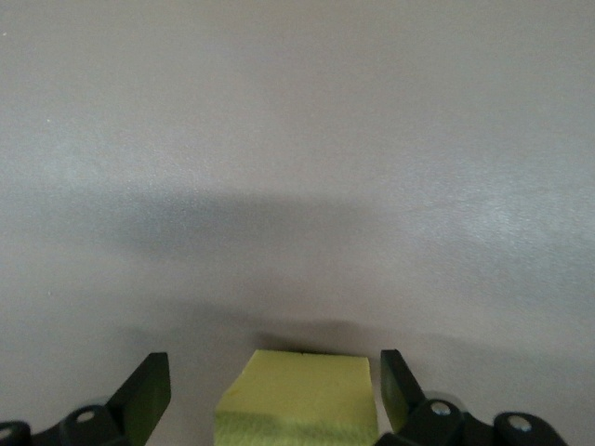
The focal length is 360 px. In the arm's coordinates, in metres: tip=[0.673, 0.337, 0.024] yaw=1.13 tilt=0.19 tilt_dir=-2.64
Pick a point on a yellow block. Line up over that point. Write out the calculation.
Yellow block: pixel (303, 394)
Spot straight below the gripper: (287, 336)
Error right in the image ~ 0.015 m
Error up in the image ~ -0.008 m
Image right, in the arm's axes = (cos(yaw), sin(yaw)) = (cos(1.13), sin(1.13)) = (0.427, 0.904)
Image up, in the arm's axes = (-sin(yaw), cos(yaw)) = (-0.904, 0.427)
Move = error right * image right + error up * image up = 0.015 * (0.427, 0.904) + (-0.008) * (-0.904, 0.427) = (0.014, 0.010) m
Goal = tip + move = (0.673, 0.337) + (0.014, 0.010) = (0.687, 0.347) m
Length of the move = sqrt(0.014**2 + 0.010**2) = 0.017 m
Lined up before the move (within 0.02 m)? 0.017 < 0.02, so yes
